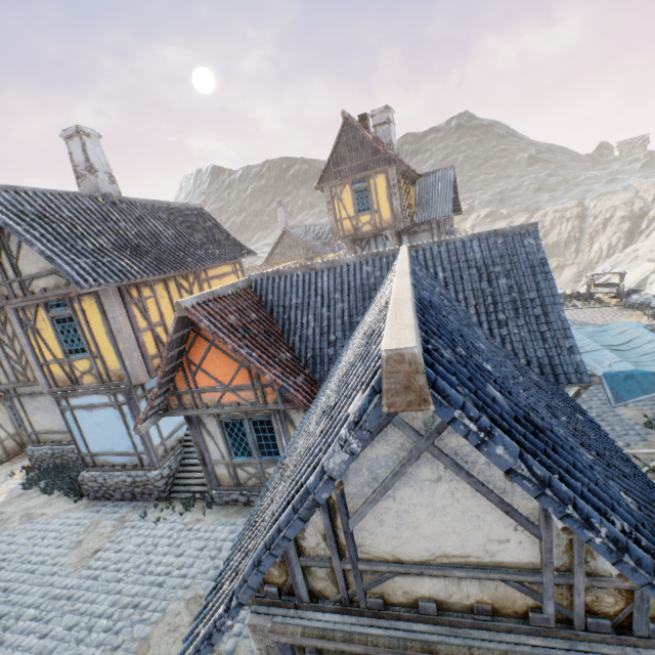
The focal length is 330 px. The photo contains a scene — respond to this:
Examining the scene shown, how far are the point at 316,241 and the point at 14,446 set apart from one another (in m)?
25.0

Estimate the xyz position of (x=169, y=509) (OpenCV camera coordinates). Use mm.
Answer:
(-4934, 5668, 10219)

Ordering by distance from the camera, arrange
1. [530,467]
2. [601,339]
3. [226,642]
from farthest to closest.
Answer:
[601,339] > [226,642] > [530,467]

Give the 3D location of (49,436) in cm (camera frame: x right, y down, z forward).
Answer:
(-1165, 457, 1373)

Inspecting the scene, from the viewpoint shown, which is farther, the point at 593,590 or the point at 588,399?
the point at 588,399

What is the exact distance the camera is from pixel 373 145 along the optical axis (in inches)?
666

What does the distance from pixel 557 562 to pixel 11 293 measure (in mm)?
13674

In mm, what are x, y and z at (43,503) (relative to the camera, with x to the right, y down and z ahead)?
(-10223, 6318, 11789)

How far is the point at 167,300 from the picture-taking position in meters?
11.2

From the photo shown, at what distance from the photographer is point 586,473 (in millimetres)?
2184

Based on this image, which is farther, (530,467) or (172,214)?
(172,214)

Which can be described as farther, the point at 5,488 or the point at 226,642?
the point at 5,488

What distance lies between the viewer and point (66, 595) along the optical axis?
8016mm

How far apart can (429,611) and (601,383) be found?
672 cm

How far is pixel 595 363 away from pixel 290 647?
8.15m

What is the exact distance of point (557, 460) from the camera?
1980 mm

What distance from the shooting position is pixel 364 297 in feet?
28.0

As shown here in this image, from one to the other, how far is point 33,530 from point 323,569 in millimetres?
12566

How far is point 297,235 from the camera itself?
29.6 m

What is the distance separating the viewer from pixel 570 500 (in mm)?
1613

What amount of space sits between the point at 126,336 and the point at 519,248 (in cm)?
1075

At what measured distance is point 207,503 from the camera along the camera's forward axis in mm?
10055

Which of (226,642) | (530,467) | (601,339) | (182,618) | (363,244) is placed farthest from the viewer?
(363,244)
